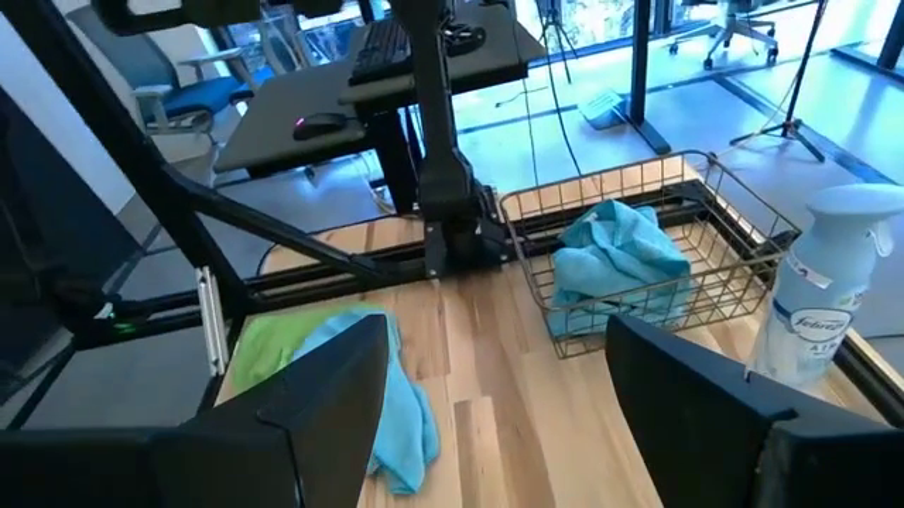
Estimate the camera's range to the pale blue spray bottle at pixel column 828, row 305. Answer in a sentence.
The depth is 35.5 centimeters.
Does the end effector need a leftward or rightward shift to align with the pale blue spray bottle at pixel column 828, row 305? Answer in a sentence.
Pretty sure it's right.
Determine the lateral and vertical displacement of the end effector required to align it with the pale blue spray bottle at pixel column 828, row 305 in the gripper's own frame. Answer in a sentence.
It's 27.7 centimeters right and 10.7 centimeters down.
